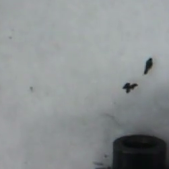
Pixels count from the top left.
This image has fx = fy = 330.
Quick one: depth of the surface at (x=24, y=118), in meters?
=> 0.109 meters
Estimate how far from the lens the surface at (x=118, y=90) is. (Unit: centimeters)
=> 10.0 centimeters
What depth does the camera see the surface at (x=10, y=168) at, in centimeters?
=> 11.5 centimeters
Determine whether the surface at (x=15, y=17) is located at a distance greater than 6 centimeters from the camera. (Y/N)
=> Y
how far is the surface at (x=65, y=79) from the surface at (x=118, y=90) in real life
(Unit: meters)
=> 0.017 meters
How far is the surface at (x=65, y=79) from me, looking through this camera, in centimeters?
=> 10.3 centimeters
